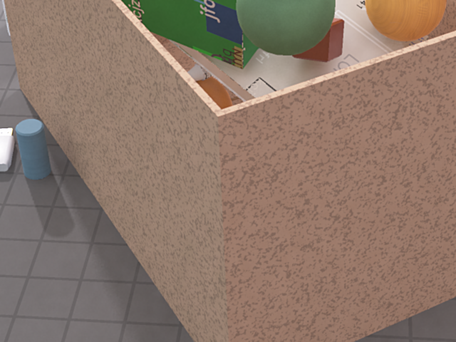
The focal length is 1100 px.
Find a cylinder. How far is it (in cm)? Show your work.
Pixel: (33, 149)
Opposite edges: (28, 119), (39, 179)
Size in the image = sqrt((39 - 28)^2 + (179 - 119)^2) = 61 px
Real size: about 5.0 cm
Depth = focal length * real size / size in the image = 1100 * 5.0 / 61 = 90.2 cm
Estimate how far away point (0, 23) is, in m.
1.065
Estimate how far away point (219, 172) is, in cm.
58.6
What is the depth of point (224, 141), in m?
0.573
